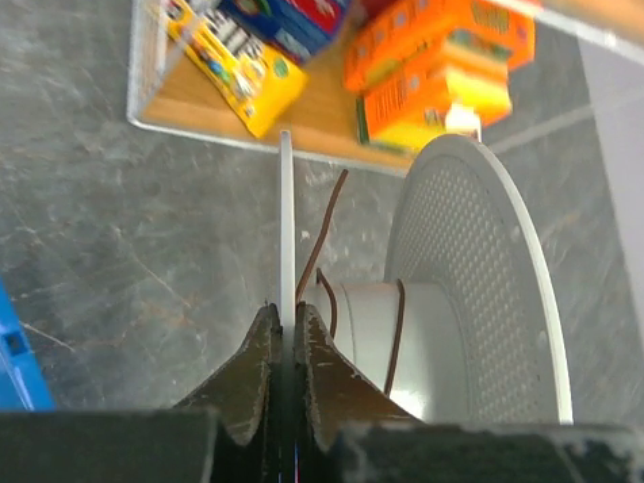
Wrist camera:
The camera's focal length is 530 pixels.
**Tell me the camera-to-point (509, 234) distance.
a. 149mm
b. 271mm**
a

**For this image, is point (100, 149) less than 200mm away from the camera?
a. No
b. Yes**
a

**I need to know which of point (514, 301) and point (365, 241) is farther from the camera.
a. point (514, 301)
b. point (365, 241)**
b

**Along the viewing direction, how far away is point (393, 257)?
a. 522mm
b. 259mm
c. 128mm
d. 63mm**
b

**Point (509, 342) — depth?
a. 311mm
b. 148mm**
b

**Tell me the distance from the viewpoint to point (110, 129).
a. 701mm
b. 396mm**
b

